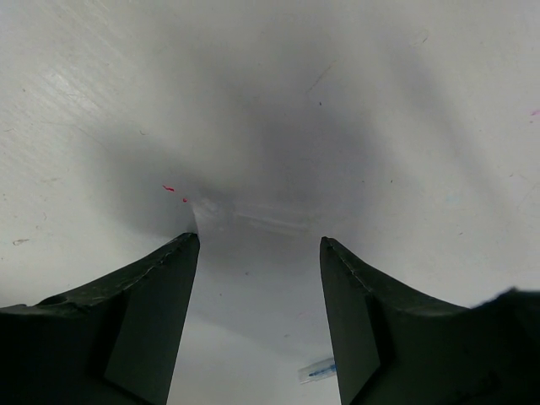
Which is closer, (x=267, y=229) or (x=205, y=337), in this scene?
(x=267, y=229)

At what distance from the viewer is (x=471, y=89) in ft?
0.430

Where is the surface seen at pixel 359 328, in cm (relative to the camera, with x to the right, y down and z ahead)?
(2.3, 3.1, 8.4)

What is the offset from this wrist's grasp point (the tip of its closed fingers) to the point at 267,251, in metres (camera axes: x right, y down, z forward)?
(0.005, 0.006, 0.012)

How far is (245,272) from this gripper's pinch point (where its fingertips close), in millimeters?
26

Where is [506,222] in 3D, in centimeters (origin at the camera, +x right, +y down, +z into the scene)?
(12.6, 0.9, 17.4)

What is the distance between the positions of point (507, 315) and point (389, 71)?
4.22 inches

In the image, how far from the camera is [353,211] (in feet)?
0.512

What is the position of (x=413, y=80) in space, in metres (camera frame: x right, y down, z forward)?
(0.055, -0.048, 0.126)

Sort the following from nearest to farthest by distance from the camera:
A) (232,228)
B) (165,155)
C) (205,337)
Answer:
(165,155), (232,228), (205,337)

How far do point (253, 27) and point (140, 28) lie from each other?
0.036 metres

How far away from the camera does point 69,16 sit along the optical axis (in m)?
0.100

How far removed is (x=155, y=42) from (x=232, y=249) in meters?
0.092

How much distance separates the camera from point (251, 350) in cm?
20.3

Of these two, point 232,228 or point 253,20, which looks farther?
point 232,228

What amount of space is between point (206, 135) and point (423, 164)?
9.5 centimetres

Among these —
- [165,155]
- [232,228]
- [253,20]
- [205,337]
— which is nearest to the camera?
[253,20]

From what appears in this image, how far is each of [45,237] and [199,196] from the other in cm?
6.8

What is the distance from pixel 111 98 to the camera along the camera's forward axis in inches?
4.50

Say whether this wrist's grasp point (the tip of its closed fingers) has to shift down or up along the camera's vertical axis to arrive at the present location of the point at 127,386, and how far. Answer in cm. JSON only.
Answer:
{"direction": "down", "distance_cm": 2.8}

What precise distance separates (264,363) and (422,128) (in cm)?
16.7

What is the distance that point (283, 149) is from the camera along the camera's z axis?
0.439 ft

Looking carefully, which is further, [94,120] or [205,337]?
[205,337]

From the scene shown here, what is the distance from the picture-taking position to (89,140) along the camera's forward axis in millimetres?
121

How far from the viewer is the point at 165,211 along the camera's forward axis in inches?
5.58

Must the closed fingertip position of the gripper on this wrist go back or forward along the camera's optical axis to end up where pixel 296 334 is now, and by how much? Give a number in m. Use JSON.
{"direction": "forward", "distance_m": 0.051}

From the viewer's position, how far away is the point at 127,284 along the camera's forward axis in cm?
8.7
